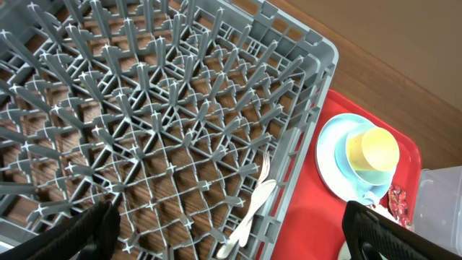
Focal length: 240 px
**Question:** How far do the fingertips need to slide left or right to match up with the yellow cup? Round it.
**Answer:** right: 24 cm

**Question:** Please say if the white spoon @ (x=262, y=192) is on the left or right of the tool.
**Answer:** right

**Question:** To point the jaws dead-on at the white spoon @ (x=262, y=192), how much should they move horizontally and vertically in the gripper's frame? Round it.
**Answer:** right: 5 cm; down: 17 cm

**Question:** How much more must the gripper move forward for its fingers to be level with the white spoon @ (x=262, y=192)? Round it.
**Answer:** 21 cm

